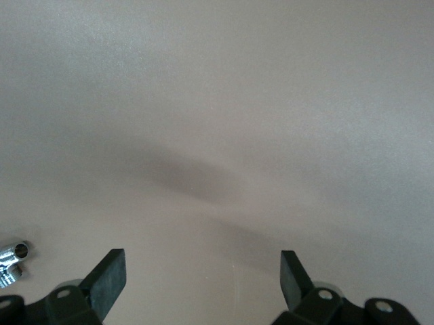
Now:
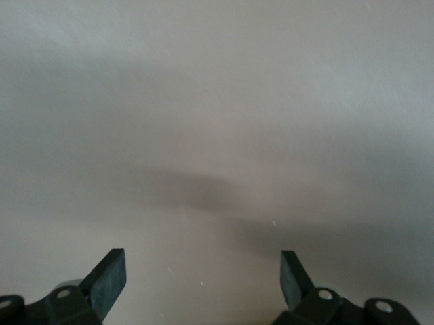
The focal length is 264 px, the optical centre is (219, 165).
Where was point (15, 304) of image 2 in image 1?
on the gripper
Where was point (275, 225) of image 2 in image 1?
hidden
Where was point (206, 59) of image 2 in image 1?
[284, 165]
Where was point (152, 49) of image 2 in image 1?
[238, 151]
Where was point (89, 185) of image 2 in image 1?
[157, 253]
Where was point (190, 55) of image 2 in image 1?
[271, 160]
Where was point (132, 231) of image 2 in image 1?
[187, 298]
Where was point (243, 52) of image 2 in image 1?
[318, 164]
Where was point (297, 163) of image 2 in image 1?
[347, 259]
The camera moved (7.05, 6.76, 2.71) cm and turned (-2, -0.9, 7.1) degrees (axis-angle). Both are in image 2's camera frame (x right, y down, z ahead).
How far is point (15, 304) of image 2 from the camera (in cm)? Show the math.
In image 1: it moves with the camera, so can't triangulate
Estimated depth: about 9.6 cm
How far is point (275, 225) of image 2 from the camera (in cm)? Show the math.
In image 1: hidden, so can't triangulate
Estimated depth: about 24.0 cm
